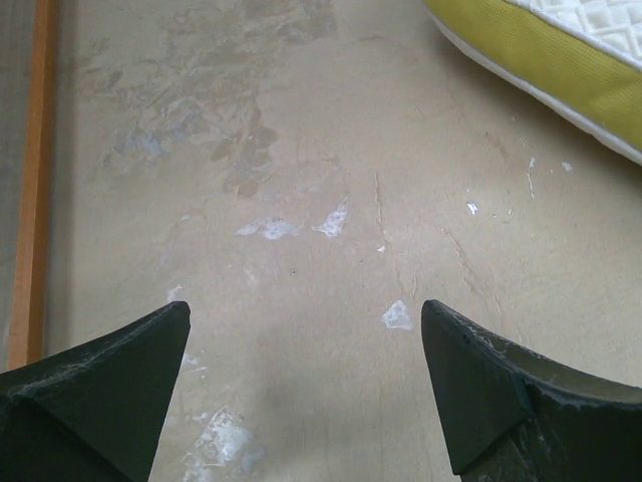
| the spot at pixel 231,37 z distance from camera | 31.6 centimeters. |
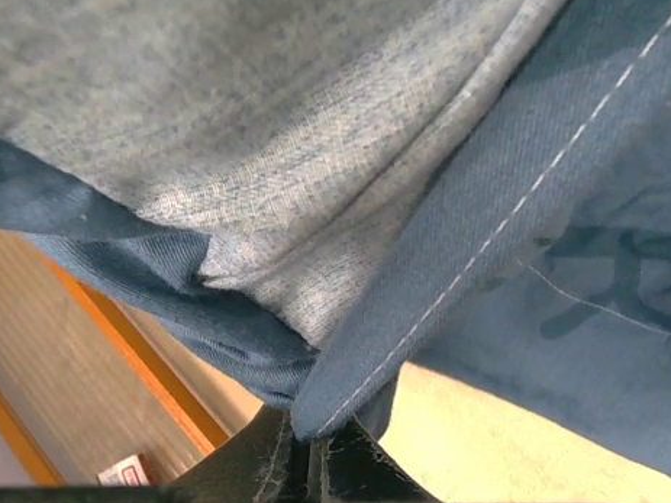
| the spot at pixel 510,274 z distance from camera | 22.6 centimeters. |
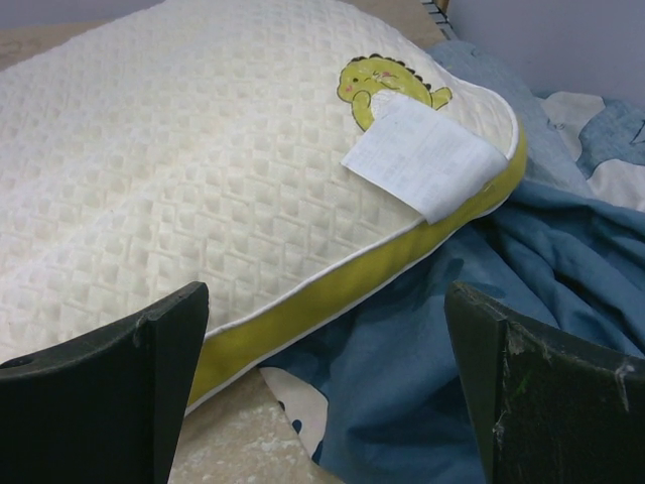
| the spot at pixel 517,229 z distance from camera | 24.9 centimeters. |
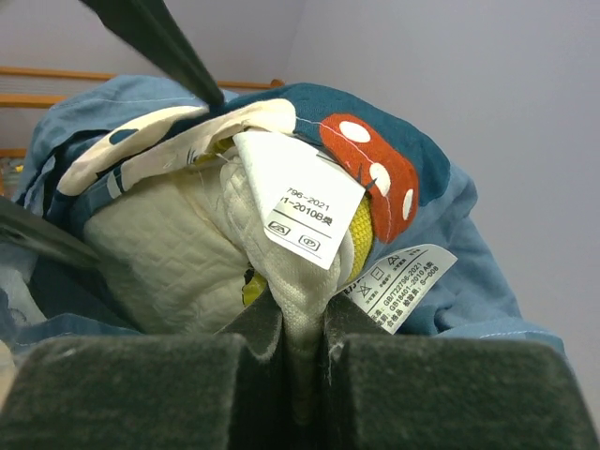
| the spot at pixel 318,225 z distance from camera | 9.3 centimeters. |
